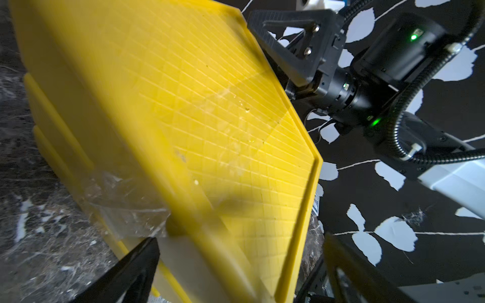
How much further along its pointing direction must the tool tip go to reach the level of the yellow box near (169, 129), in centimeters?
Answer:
2.2
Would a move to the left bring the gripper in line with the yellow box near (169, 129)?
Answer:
Yes
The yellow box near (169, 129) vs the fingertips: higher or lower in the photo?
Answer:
Higher
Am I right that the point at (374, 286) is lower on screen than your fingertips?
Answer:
Yes
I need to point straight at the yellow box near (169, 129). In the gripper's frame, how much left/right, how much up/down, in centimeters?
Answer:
left: 3.7, up: 5.5
